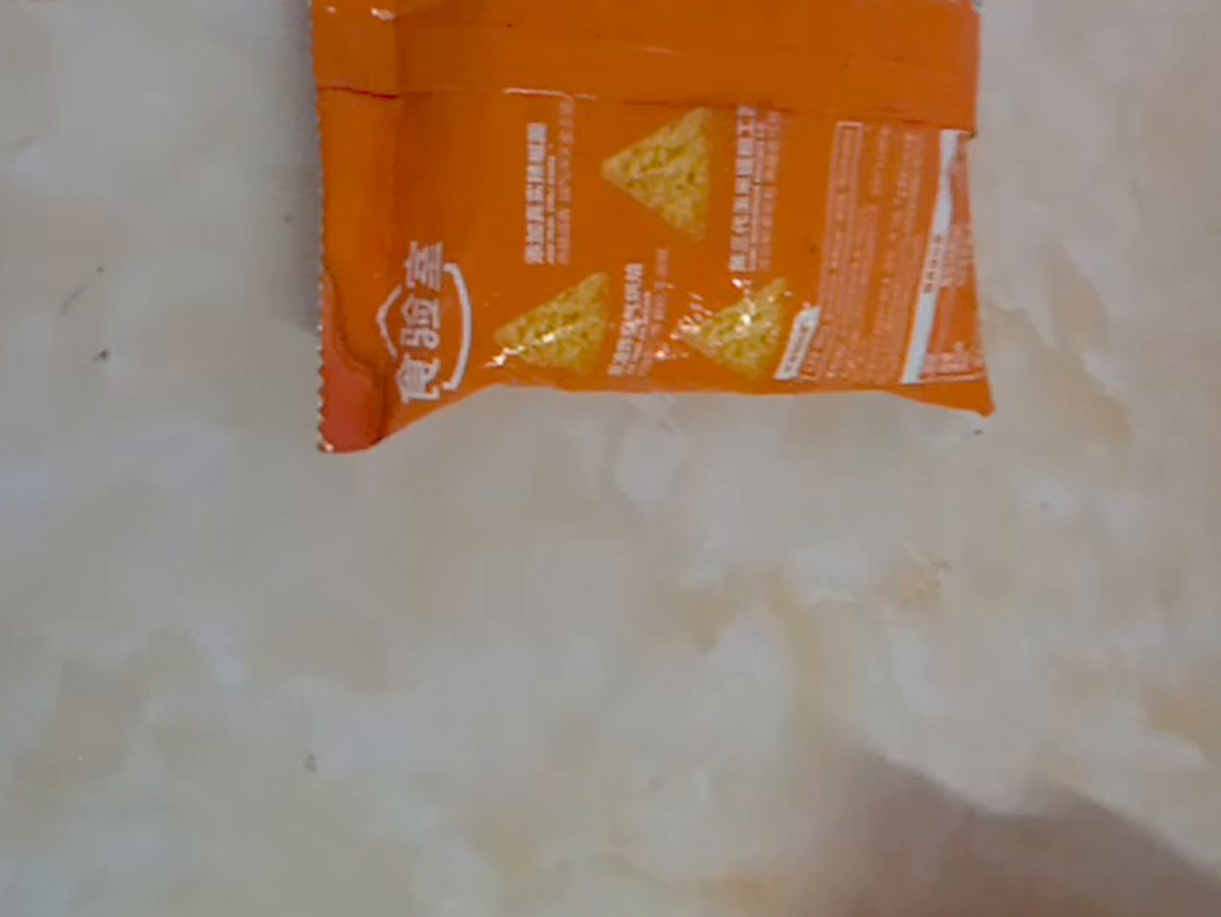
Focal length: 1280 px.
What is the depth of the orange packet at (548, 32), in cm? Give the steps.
True size ≈ 12.1 cm
Endpoints: (314, 28), (975, 40)
Apparent size = √((975 - 314)² + (40 - 28)²) = 661 px
Depth = focal length · true size / apparent size = 1280 · 12.1 / 661 = 23.4 cm
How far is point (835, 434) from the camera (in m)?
0.279
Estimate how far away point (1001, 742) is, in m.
0.300
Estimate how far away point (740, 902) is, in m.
0.276
